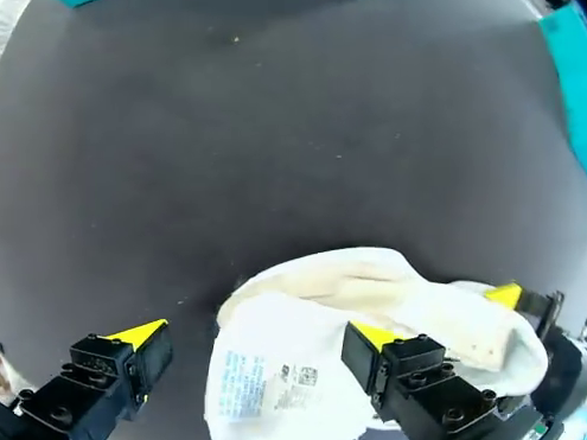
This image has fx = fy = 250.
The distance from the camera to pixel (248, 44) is 16.6 cm.
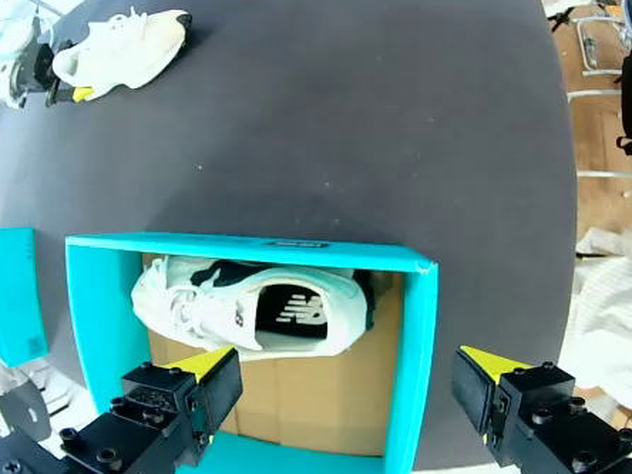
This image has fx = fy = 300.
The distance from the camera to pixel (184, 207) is 37.3 cm.
